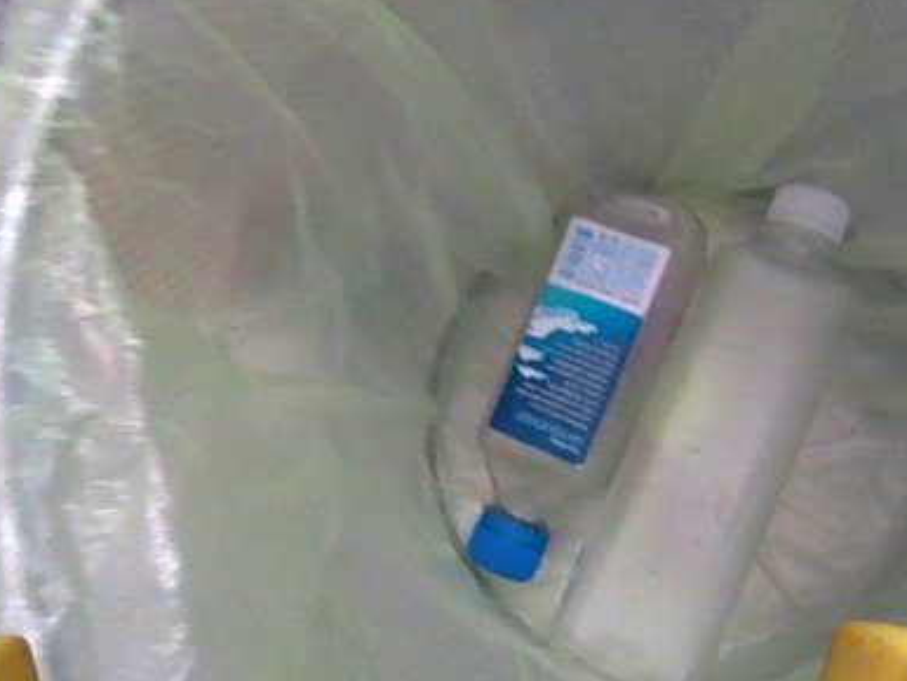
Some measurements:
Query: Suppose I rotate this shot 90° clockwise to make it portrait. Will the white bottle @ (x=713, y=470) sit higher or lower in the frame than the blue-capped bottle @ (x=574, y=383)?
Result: Lower
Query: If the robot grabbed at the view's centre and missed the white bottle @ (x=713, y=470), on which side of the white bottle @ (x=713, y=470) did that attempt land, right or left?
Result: Left
